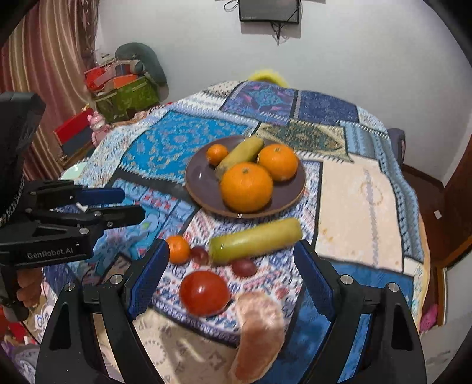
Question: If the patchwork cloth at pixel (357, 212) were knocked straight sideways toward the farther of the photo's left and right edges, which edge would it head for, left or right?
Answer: Left

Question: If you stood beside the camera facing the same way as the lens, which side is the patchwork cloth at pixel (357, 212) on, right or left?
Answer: Right

